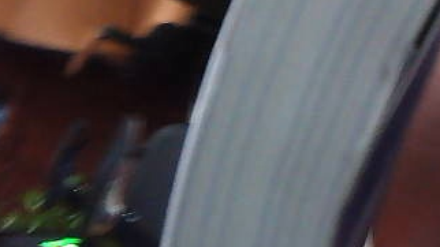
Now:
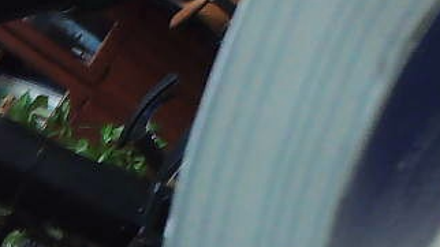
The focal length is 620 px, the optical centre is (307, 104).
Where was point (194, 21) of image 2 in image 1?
[94, 62]
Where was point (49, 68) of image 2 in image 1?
out of view
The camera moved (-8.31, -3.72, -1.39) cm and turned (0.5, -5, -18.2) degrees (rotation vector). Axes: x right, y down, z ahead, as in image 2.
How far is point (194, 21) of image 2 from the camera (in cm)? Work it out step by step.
In image 1: (94, 62)
Lens distortion: small
With the camera's turn undone = (94, 62) rotated by (-0.5, 5, 18.2) degrees = (174, 14)
Parallax in x = 174 - 194 = -20 px
Pixels from centre = 174 - 307 = -133 px
Depth = (focal length * move right - pixels from centre * move ahead) / parallax = (620 * (-8.31) - (-133) * (-1.39)) / (-20) = (-5152.2 - 184.87) / (-20) = -5337.07 / (-20) = 266.9 cm
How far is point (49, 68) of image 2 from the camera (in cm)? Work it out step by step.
In image 1: out of view, so can't triangulate
Depth ≈ 234.9 cm
